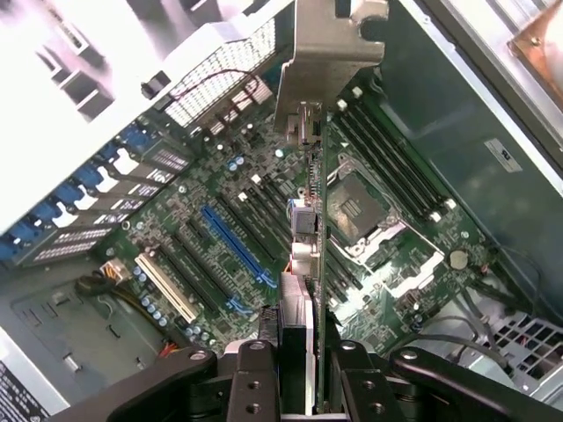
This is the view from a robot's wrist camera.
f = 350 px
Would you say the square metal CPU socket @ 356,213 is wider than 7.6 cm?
No.

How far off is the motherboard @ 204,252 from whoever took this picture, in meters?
0.361 m.

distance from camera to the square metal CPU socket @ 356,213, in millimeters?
360 mm.

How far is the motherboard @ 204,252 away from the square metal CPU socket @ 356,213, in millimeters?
163 mm.

